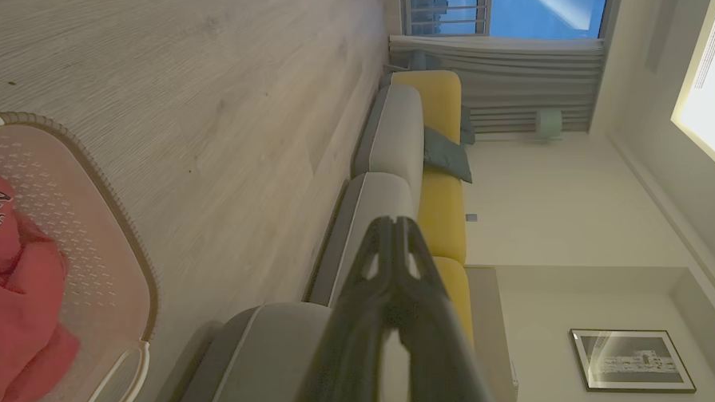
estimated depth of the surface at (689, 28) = 2.80 m
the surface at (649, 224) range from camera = 2.87 m
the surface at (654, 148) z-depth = 3.26 m
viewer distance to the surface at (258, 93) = 1.12 m
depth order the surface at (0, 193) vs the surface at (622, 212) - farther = the surface at (622, 212)
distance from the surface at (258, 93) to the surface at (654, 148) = 3.70 m
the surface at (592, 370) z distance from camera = 2.40 m
